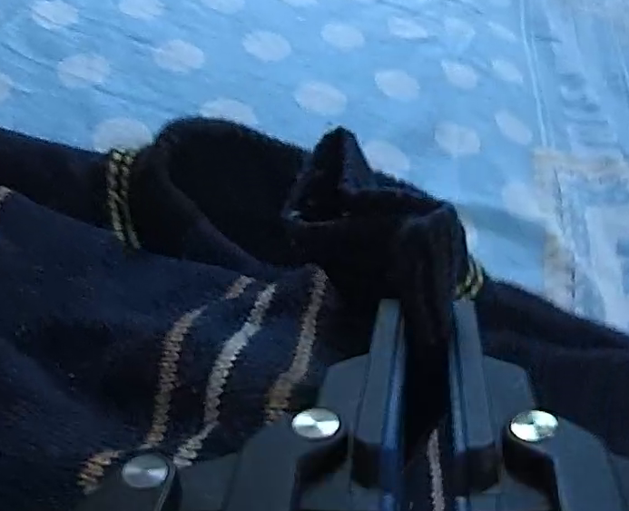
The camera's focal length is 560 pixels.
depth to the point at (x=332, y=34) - 36.9 cm
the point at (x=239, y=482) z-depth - 7.3 cm
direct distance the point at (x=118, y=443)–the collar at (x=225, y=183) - 11.3 cm
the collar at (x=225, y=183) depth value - 23.0 cm
